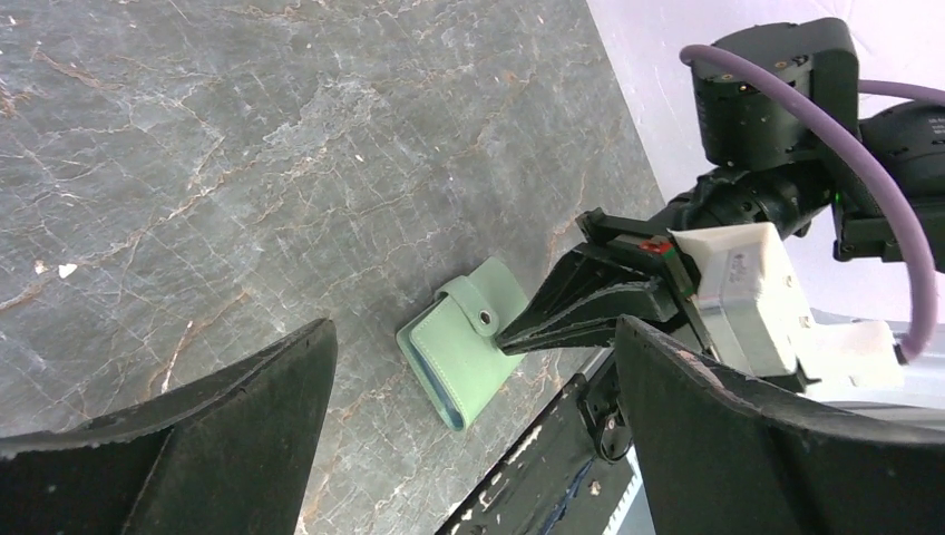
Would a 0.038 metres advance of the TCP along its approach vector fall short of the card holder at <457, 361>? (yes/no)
yes
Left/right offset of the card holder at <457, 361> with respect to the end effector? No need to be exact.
Estimate: 0.01 metres to the left.
